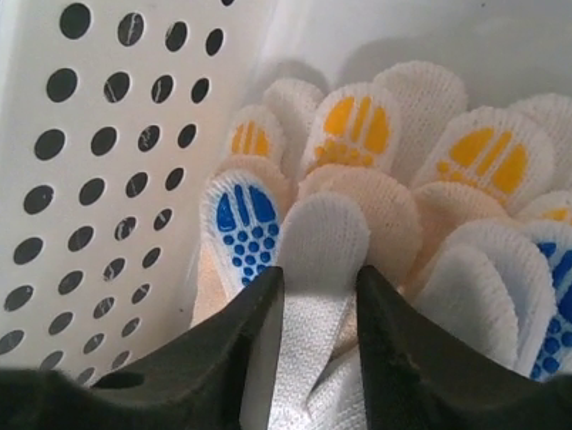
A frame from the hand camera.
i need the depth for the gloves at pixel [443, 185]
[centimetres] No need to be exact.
14 centimetres or so.
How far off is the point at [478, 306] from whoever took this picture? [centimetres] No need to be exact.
11 centimetres, roughly.
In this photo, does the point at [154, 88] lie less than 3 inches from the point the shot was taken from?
no
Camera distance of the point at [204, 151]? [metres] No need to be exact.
0.18 metres from the camera.
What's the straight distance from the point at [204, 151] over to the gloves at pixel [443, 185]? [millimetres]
Close to 82 millimetres.
